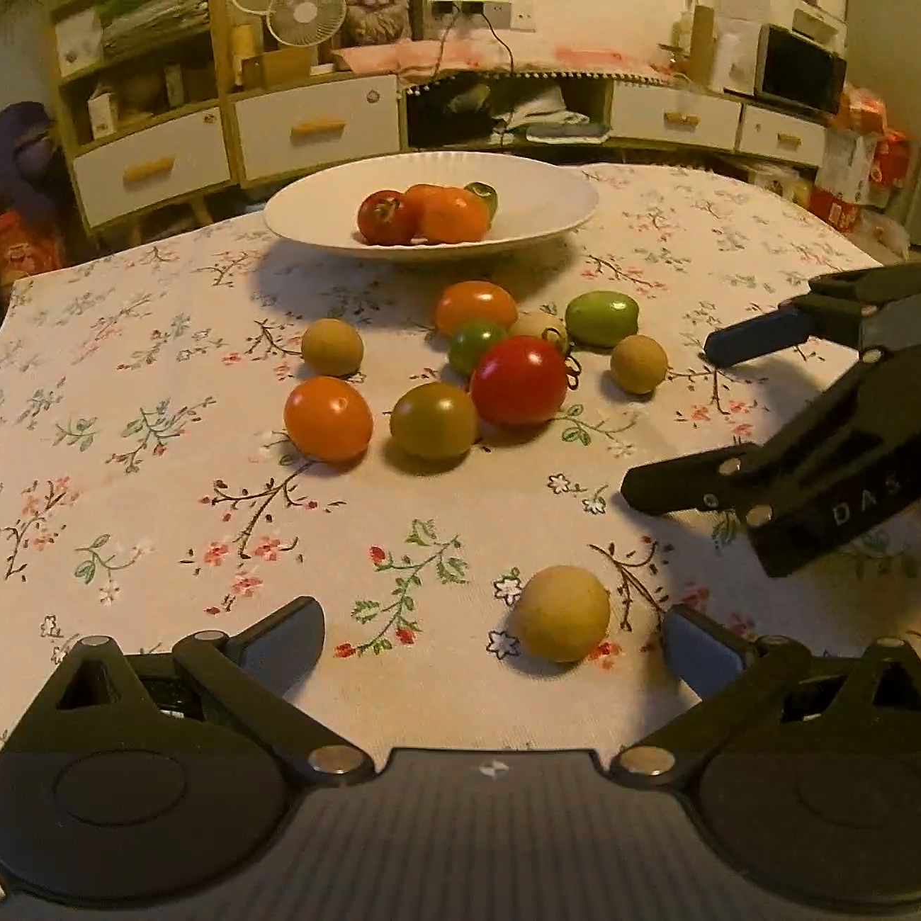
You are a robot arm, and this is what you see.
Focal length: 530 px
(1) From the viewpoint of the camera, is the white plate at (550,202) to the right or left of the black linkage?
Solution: left
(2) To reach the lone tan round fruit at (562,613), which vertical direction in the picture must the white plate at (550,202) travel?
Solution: down
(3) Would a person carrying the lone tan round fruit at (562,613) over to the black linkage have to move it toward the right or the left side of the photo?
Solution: right
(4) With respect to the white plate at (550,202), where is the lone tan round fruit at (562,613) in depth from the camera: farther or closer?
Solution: closer
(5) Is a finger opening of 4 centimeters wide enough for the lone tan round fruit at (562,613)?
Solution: yes
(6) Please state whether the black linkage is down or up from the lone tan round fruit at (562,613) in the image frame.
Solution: up
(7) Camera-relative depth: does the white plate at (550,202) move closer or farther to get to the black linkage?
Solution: closer
